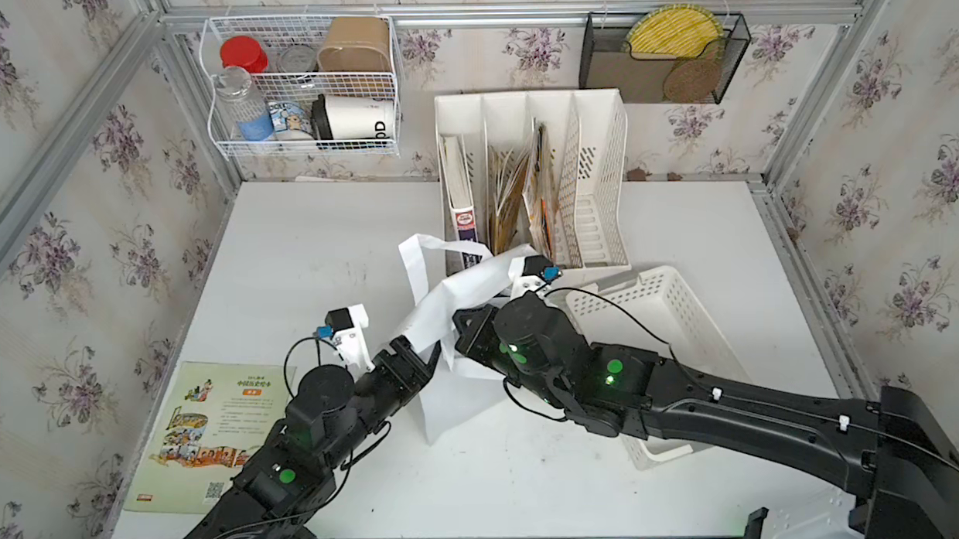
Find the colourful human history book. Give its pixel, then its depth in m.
(540, 174), 0.923 m
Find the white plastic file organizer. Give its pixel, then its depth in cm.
(546, 168), 90.2 cm
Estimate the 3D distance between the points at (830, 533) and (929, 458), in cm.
16.6
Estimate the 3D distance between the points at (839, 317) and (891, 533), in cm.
72.5
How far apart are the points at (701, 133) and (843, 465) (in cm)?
87.2
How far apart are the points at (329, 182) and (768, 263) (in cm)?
92.1
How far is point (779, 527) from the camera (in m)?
0.619
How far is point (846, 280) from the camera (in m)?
1.060
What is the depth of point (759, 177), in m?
1.262
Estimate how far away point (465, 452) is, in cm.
86.3
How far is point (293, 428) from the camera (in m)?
0.571
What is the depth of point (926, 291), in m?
0.890
